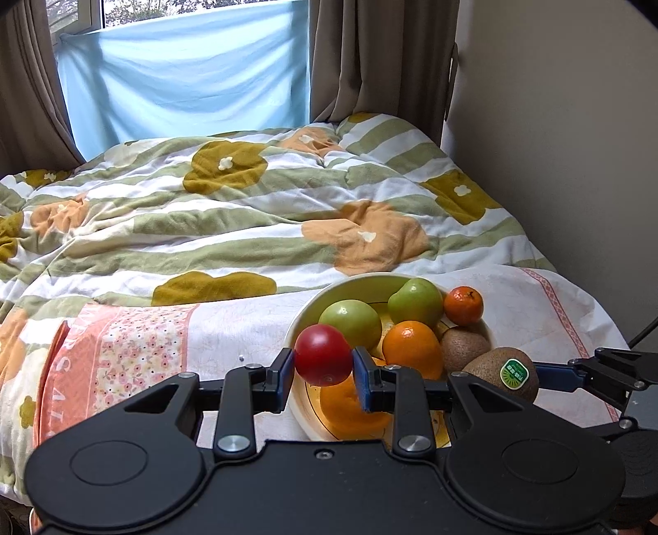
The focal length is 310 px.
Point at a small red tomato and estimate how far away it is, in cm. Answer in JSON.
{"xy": [323, 353], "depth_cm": 14.3}
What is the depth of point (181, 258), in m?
0.626
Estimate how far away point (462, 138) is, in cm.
111.1
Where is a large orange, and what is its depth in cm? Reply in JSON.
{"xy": [350, 422], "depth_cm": 20.4}
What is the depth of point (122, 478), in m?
0.042
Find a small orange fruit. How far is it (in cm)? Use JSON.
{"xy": [410, 344], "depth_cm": 22.9}
